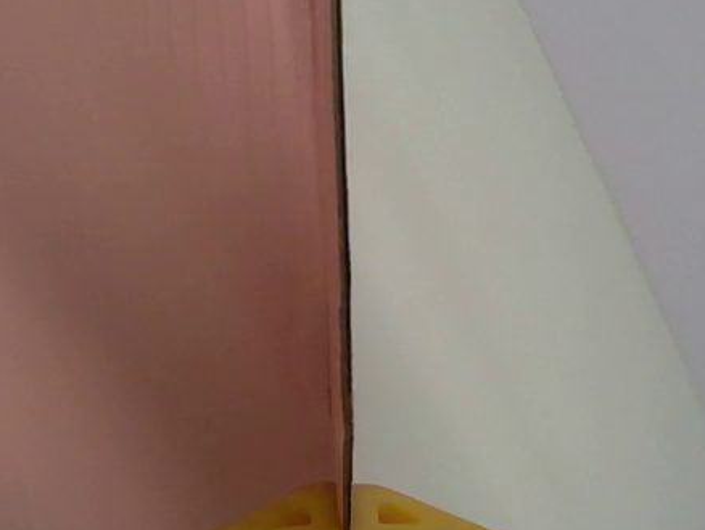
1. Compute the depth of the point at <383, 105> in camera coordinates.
31.3 cm
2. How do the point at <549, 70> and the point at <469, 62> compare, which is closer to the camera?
the point at <469, 62>
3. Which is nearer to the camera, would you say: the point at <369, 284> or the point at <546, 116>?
the point at <369, 284>
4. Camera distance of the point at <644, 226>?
49.2 cm
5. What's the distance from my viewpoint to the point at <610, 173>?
48.6 cm
